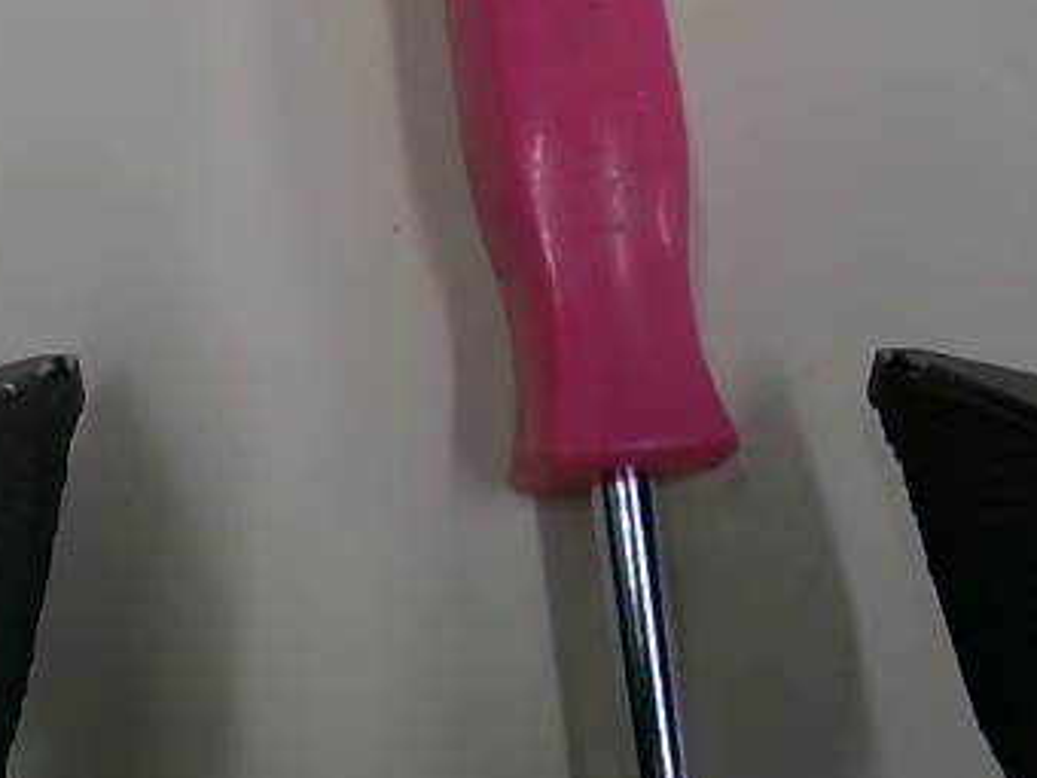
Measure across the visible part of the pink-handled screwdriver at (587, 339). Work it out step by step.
Actual span ≈ 1.6 cm
Endpoints: (512, 351), (693, 323)
Span in pixels = √((693 − 512)² + (351 − 323)²) = 183 px
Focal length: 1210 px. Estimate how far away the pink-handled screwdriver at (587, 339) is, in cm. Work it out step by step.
Distance from the camera = focal length × actual span / span in pixels = 1210 × 1.6 / 183 = 10.6 cm
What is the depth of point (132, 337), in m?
0.12
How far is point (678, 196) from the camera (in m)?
0.11
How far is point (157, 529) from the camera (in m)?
0.11
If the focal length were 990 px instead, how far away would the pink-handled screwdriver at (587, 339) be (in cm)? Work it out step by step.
Distance from the camera = focal length × actual span / span in pixels = 990 × 1.6 / 183 = 8.7 cm
